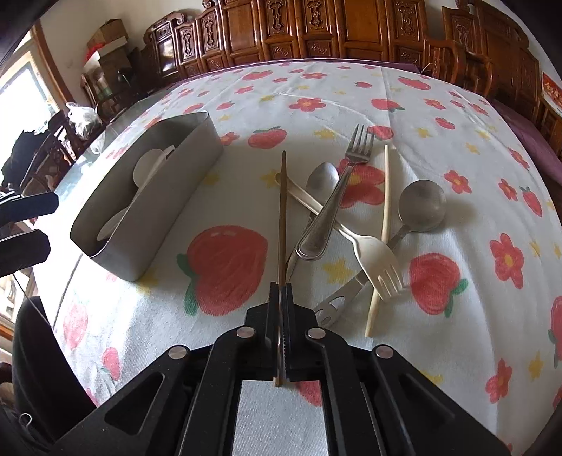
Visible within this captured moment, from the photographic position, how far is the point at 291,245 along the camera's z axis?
0.546ft

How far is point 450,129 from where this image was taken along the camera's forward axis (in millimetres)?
216

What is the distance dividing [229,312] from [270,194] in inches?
4.33

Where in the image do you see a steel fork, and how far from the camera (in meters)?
(337, 196), 0.164 meters

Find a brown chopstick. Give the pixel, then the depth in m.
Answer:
(282,210), 0.182 m

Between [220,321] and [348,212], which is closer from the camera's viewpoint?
[220,321]

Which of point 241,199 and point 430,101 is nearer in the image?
point 241,199

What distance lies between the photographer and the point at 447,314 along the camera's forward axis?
0.112 metres

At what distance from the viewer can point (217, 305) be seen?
15.1cm

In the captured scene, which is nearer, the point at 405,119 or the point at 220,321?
the point at 220,321

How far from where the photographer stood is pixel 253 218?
18.7cm

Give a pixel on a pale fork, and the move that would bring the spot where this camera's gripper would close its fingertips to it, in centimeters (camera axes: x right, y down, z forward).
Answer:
(372, 260), offset (5.8, -2.2, -0.2)

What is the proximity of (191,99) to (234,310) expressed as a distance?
540mm

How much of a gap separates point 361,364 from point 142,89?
2.172m

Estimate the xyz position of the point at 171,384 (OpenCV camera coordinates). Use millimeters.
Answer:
(-35, 47, 51)

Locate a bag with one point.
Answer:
(83, 116)

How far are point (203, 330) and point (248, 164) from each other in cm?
17.5

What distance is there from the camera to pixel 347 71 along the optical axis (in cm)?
37.4

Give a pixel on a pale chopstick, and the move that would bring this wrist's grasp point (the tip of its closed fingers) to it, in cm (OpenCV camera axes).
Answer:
(387, 200), offset (9.0, -6.7, 3.8)

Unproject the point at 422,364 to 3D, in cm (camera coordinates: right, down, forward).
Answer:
(9.3, 8.4, 10.0)

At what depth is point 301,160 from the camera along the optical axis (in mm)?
217

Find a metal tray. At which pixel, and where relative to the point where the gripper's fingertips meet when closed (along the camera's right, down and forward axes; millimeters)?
(169, 218), offset (-111, -55, 66)

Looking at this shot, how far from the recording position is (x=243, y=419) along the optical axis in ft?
0.337
